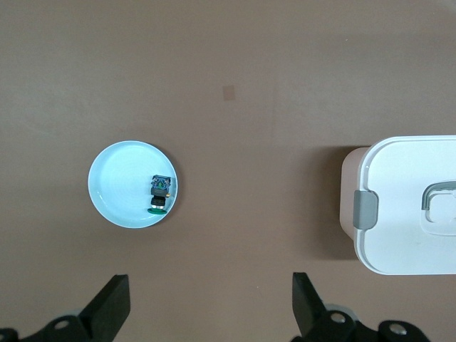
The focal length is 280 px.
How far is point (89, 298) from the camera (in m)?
0.614
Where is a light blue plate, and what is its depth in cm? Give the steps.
Pixel: (122, 171)
Edge pixels: (102, 214), (163, 154)
Apparent size = √((163 - 102)² + (214 - 154)²) = 86 px
Actual size ≈ 18.1 cm
Distance = focal length · actual size / apparent size = 280 · 18.1 / 86 = 58.9 cm
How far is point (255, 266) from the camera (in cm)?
61.4
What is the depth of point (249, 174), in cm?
58.7
